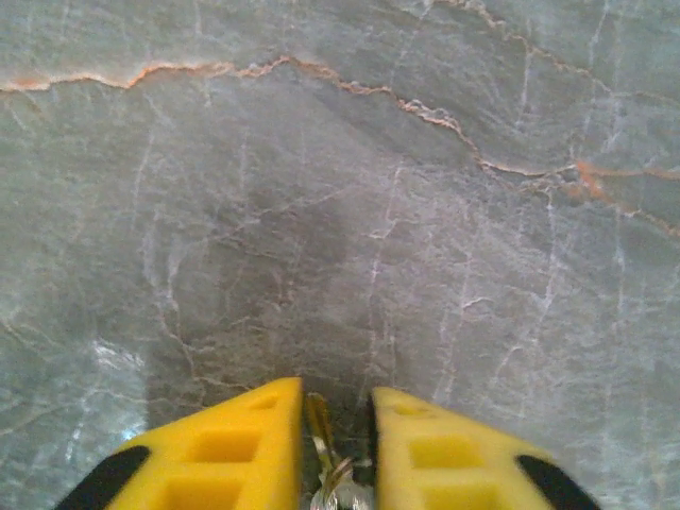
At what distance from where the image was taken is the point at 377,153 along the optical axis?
0.308 ft

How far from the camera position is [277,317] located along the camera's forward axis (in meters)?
0.092

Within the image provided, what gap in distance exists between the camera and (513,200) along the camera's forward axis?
3.89 inches

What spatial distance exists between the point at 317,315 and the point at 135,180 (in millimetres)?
48

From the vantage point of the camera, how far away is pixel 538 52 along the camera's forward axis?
98 mm

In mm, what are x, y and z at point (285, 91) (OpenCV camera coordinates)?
(-11, -36, 91)

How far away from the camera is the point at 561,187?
100 mm

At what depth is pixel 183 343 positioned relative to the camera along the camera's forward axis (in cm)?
9.0

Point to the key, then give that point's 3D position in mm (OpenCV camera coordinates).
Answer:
(317, 419), at (-4, 36, 92)

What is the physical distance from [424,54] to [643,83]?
5.6 cm

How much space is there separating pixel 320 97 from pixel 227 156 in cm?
2.4

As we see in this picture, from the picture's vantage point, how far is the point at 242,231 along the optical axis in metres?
0.091

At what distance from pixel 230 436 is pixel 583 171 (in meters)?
0.099

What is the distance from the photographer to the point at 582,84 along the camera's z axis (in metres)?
0.100

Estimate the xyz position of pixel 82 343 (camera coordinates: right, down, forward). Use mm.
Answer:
(-53, 18, 87)
